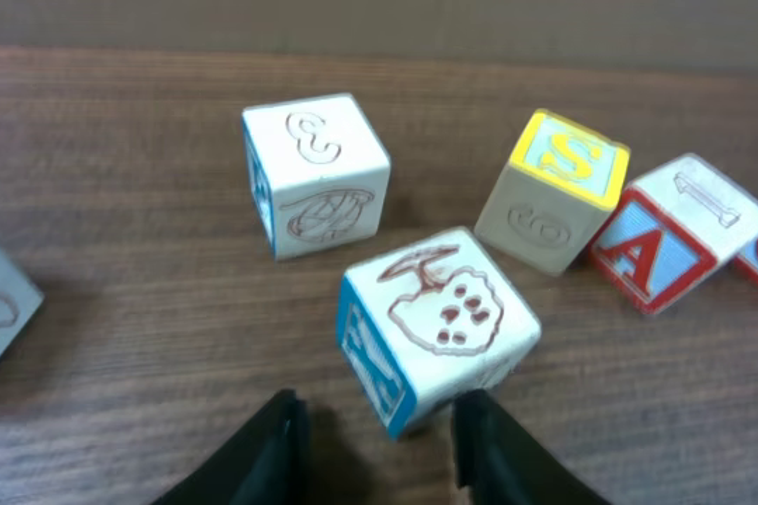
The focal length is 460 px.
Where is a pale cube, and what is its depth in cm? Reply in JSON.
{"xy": [316, 152], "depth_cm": 11.2}
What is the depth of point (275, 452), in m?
0.075
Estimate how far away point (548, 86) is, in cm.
20.8
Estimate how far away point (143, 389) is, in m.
0.105
